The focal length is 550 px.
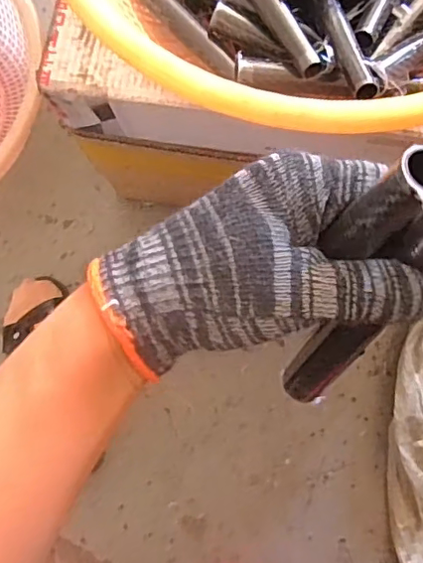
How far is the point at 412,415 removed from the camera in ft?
2.131

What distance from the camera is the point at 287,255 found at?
7.85 inches

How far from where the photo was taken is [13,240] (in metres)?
0.765

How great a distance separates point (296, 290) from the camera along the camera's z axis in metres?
0.198

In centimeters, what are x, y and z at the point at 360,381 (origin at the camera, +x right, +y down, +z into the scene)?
(19.0, 12.2, 69.2)

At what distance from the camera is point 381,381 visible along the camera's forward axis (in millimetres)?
688

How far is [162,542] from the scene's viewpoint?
69.2 centimetres

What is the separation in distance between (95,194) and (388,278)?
61.6cm

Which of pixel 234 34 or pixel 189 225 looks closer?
pixel 189 225

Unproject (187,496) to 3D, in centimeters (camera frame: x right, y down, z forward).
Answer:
(-2.4, 25.4, 70.5)

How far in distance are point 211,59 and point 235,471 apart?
49.9 centimetres

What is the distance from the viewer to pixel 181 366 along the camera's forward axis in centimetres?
72.2

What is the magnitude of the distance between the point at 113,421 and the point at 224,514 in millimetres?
533

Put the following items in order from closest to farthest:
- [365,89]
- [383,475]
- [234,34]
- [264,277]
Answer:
[264,277], [365,89], [234,34], [383,475]

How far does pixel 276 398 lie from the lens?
2.309ft

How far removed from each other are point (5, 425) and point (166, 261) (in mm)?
77

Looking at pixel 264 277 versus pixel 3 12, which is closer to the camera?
pixel 264 277

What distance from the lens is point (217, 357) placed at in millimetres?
716

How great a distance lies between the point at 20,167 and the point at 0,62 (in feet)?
0.518

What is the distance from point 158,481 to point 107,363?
1.756ft

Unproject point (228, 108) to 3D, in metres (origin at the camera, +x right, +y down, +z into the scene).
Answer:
(0.011, -0.103, 0.318)

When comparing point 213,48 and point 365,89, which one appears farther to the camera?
point 213,48

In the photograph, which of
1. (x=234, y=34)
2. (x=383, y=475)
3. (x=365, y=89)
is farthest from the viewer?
(x=383, y=475)
